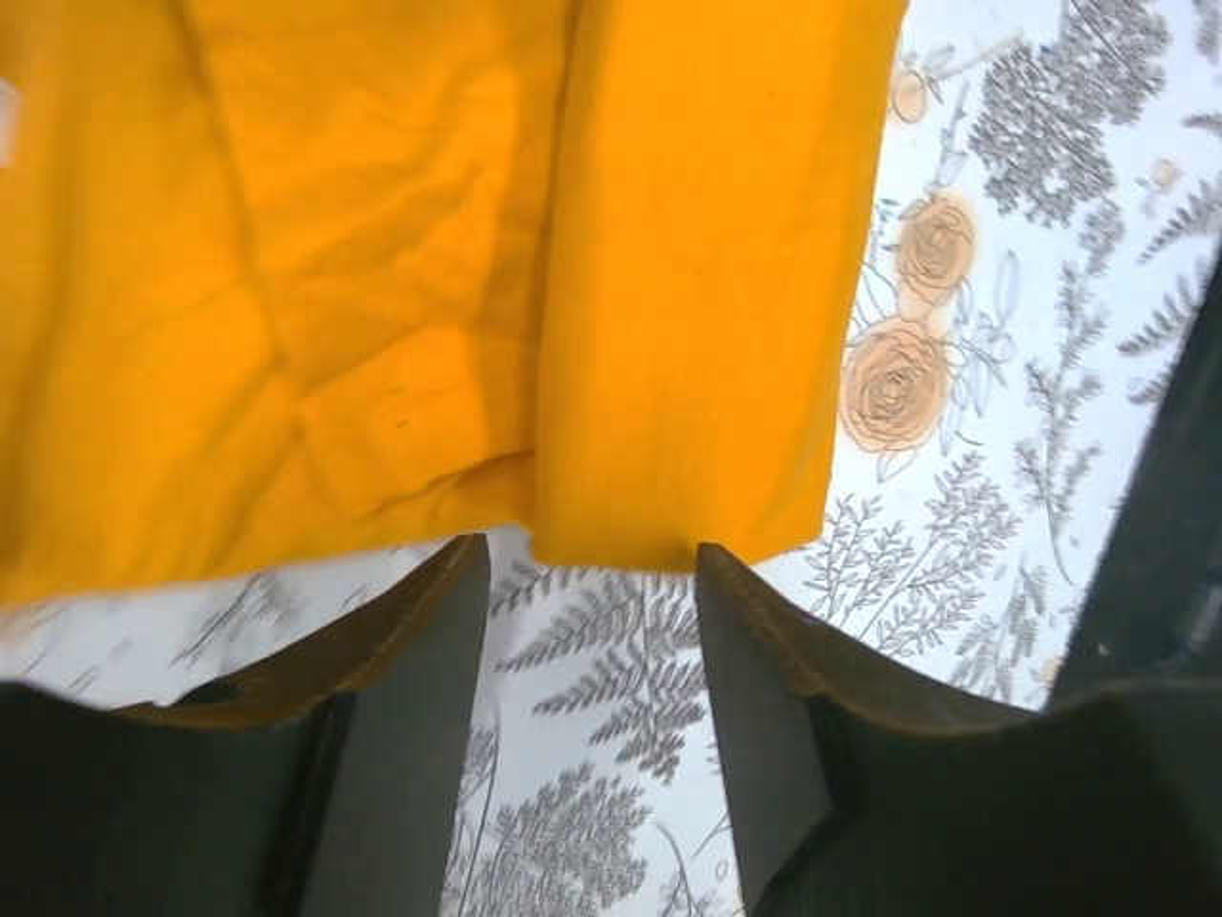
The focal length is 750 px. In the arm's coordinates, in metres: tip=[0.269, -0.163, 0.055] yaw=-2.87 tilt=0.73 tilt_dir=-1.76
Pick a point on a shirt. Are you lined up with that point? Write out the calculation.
Shirt: pixel (384, 289)
Going straight down, the gripper lands at: (579, 546)
Offset right in the picture ≈ -0.033 m
Offset up in the picture ≈ 0.052 m
Picture right, in the arm's axes = (cos(yaw), sin(yaw)) = (cos(-2.87), sin(-2.87)) = (-0.963, -0.268)
Picture up, in the arm's axes = (-sin(yaw), cos(yaw)) = (0.268, -0.963)
Move = offset right × picture right + offset up × picture up = -0.033 × (-0.963, -0.268) + 0.052 × (0.268, -0.963) = (0.046, -0.041) m
Goal = tip + move = (0.269, -0.163) + (0.046, -0.041) = (0.315, -0.204) m
Length of the move = √(0.046² + (-0.041)²) = 0.062 m
Lined up (within 0.02 m)? 0.062 ≥ 0.02, so no
